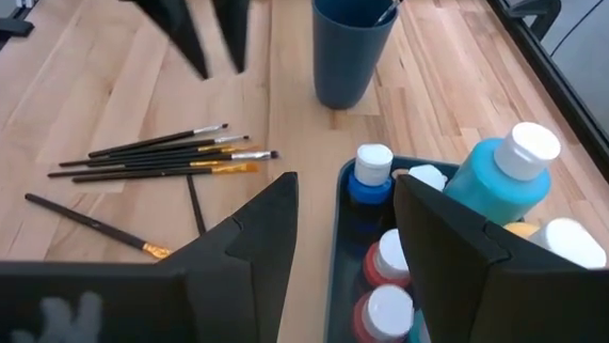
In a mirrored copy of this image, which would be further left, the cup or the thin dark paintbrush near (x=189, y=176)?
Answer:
the cup
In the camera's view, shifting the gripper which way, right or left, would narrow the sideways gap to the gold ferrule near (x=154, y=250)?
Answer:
left
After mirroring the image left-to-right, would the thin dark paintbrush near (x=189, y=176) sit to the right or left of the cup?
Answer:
right
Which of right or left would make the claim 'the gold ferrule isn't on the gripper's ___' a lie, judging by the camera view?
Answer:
left
